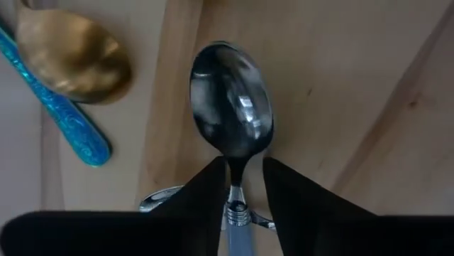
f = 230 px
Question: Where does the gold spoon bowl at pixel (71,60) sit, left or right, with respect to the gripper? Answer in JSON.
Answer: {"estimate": "left"}

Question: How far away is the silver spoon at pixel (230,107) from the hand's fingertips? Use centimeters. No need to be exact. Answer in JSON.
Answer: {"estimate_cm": 4}

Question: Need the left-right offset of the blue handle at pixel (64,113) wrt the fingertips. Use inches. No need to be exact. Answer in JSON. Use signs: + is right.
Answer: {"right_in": -3}

